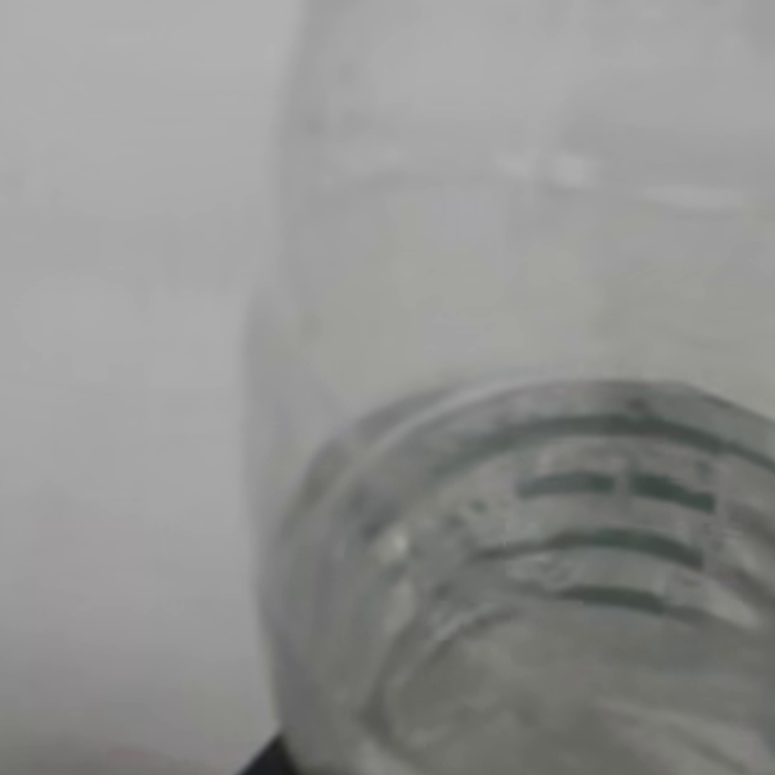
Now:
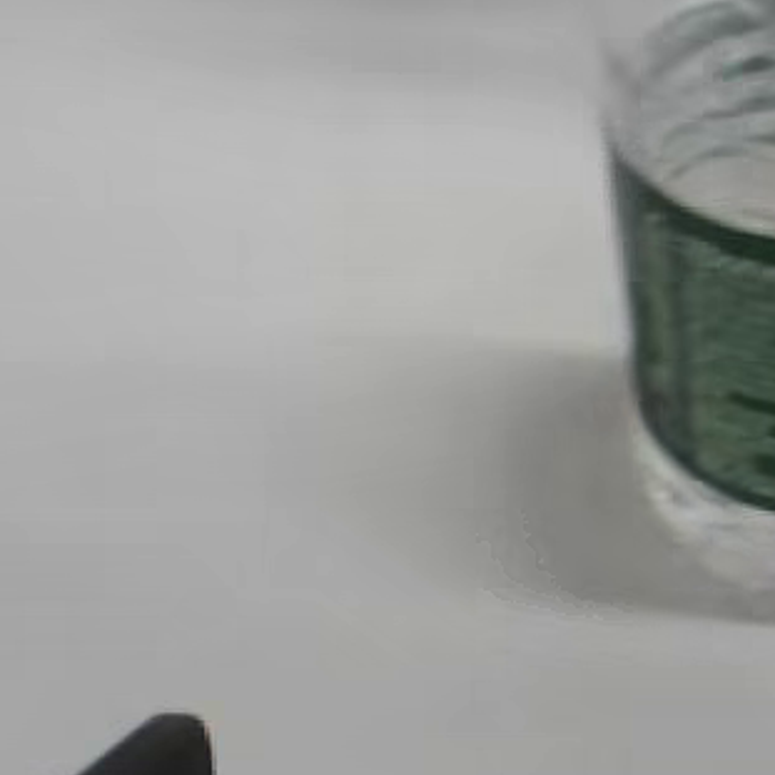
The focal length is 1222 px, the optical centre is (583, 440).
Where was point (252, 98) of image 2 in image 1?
[17, 393]
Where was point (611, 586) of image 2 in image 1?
out of view
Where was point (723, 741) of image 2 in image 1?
out of view
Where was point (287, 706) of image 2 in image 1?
out of view
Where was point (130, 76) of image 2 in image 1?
out of view
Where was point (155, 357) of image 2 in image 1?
out of view
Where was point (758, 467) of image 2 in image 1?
out of view
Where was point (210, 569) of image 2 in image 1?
out of view
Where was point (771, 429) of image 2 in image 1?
out of view
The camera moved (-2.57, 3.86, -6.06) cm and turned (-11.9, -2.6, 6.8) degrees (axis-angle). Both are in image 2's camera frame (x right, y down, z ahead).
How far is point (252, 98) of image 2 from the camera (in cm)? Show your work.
In image 1: (17, 393)
Lens distortion: small
Corrected for the turn = (17, 393) rotated by (11.9, 2.6, -6.8) degrees = (54, 203)
Disparity in x = 54 − 252 = -198 px
Pixels from centre = 54 − 583 = -529 px
Depth = (focal length × move right − pixels from centre × move ahead) / disparity = (1222 × (-2.57) − (-529) × (-6.06)) / (-198) = (-3140.54 − 3205.74) / (-198) = -6346.28 / (-198) = 32.1 cm
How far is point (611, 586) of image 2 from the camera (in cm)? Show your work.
In image 1: out of view, so can't triangulate
Depth ≈ 21.3 cm
